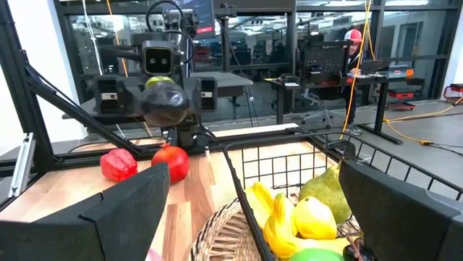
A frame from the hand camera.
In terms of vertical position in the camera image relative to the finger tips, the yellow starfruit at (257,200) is further down.
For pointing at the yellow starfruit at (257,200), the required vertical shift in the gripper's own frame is down.
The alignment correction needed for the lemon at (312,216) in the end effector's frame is 3.3 inches to the right and 5.9 inches down.
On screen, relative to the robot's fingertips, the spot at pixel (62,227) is lower.
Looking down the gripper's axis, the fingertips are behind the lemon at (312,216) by 5.6 inches.
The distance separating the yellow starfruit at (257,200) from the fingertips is 9.8 inches.
